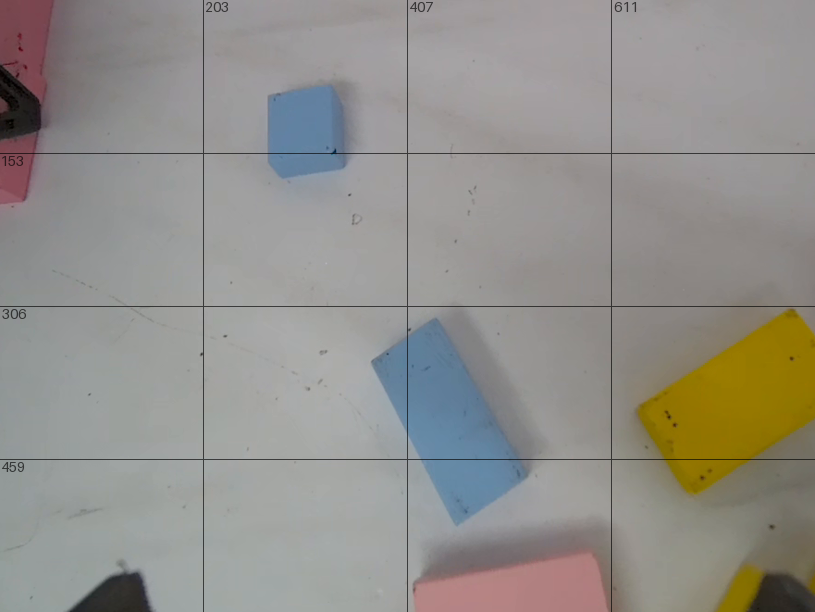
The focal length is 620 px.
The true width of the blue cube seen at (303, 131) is 3.3 cm.
